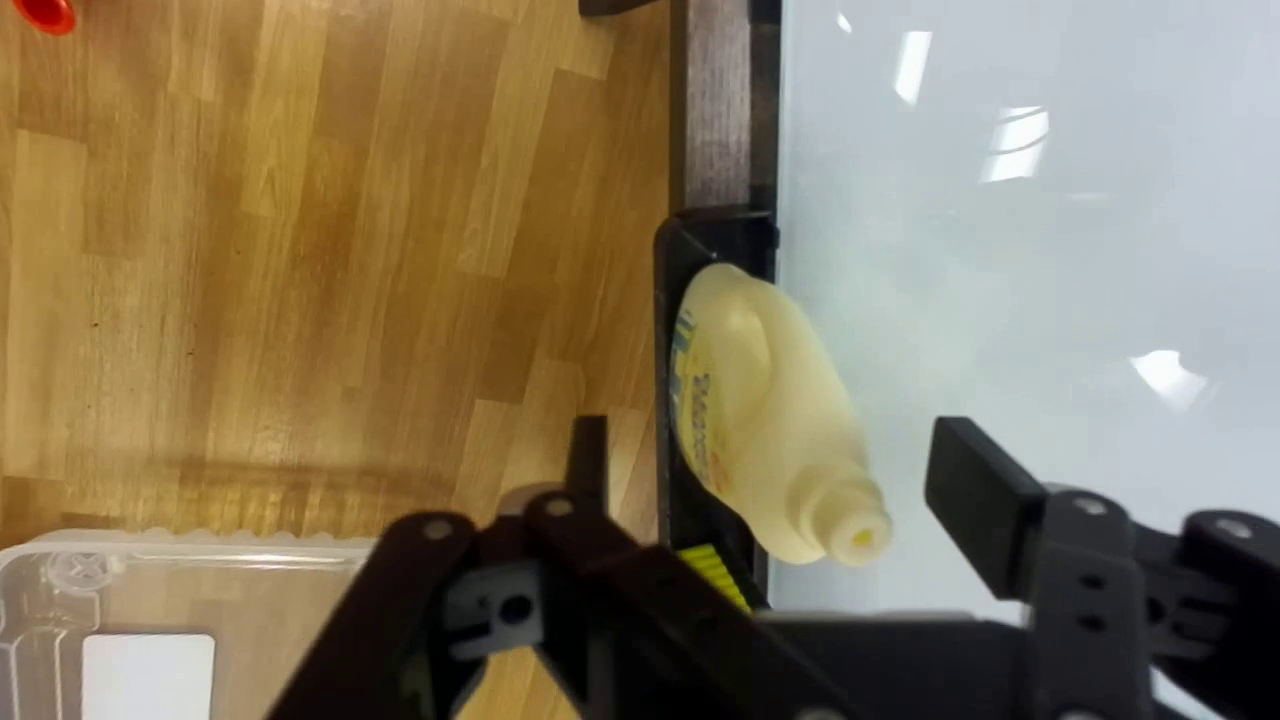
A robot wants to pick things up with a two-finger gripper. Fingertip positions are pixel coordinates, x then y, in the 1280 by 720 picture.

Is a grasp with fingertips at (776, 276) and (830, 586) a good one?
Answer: Yes

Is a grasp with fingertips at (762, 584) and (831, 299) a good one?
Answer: Yes

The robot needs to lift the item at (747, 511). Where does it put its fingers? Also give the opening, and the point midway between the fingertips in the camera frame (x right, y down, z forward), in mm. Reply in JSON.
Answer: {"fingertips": [[675, 531], [900, 350]], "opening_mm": 62, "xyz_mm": [31, 17, 159]}

